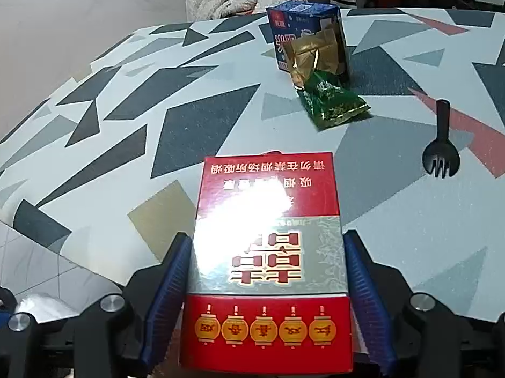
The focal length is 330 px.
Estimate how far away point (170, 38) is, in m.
0.647
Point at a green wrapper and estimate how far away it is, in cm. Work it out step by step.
Location: (327, 103)
Endpoints: (312, 118), (343, 87)
Apparent span = sqrt((343 - 312)**2 + (118 - 87)**2) = 44 px
Physical span ~ 4.1 cm
Depth = focal length * physical span / apparent span = 330 * 4.1 / 44 = 30.7 cm
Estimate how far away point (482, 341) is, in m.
0.061
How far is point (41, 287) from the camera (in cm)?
80.2
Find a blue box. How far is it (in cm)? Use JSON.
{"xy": [292, 19], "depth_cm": 32.8}
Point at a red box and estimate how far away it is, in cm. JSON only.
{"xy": [268, 302], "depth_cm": 10.2}
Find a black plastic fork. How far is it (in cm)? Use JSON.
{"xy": [441, 159], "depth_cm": 21.9}
